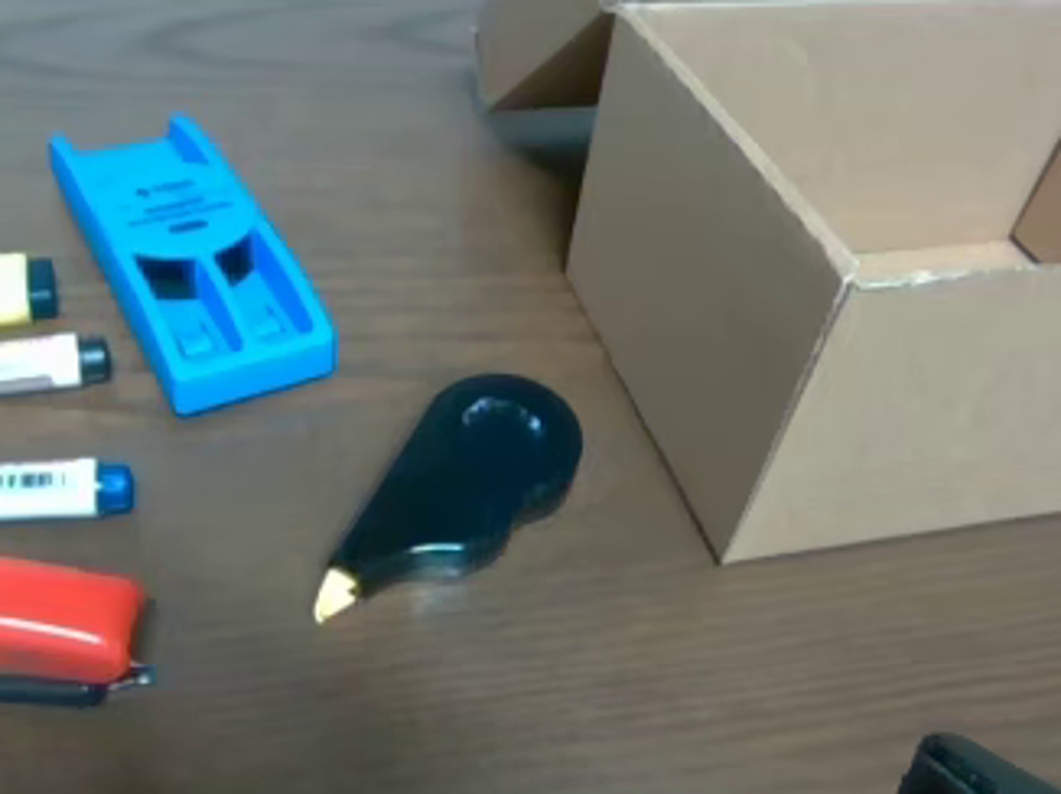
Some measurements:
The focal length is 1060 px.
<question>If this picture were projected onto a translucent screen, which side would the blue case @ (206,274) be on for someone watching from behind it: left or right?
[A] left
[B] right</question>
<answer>B</answer>
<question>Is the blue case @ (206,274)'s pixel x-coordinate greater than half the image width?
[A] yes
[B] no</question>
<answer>B</answer>
